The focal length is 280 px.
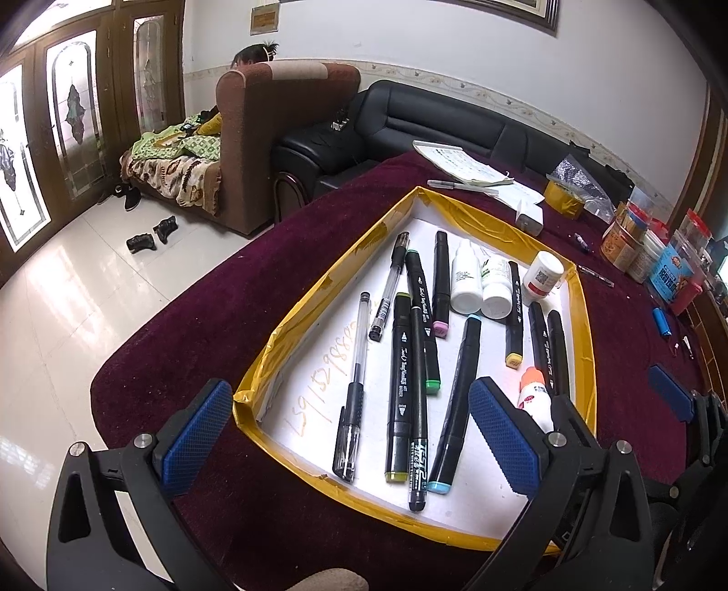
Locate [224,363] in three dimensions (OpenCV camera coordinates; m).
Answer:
(-0.085, 0.043, 0.172)

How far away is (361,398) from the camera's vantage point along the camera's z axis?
16.8 centimetres

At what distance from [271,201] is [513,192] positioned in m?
1.243

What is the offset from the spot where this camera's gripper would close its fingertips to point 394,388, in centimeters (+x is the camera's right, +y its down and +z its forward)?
(2.8, 2.1, 3.8)

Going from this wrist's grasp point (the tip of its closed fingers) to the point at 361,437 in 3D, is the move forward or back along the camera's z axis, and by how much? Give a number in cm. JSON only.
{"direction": "forward", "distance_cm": 2.5}

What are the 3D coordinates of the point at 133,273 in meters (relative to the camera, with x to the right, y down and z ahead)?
(-1.197, -0.140, 1.211)

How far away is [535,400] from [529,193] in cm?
52.6

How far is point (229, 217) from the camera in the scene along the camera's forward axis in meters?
1.373

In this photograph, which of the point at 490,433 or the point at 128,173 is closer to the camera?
the point at 490,433

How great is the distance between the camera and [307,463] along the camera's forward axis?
138 mm

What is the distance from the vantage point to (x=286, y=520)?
0.113 meters

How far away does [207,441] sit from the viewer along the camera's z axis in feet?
0.262

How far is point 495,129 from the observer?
1.124 m

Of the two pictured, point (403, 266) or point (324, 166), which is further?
point (324, 166)

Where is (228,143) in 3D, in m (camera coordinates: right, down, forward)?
(-0.552, -0.708, 1.049)

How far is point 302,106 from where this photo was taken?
1155 millimetres

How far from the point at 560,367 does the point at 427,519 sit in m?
0.169

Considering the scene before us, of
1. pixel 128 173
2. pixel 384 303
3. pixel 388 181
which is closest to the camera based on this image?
pixel 384 303

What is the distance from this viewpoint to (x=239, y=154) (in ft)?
3.506

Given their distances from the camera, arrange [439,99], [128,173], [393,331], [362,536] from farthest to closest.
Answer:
1. [128,173]
2. [439,99]
3. [393,331]
4. [362,536]

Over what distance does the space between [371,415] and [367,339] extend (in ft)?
0.192

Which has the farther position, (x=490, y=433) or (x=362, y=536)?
(x=362, y=536)

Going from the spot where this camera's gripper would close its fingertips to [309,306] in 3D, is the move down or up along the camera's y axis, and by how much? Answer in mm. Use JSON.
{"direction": "up", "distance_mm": 30}

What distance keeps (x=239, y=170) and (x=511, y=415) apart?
4.454ft

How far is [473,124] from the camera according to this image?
3.801ft

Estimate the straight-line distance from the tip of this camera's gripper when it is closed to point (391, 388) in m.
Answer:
0.052

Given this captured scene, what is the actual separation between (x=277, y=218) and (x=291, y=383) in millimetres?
1414
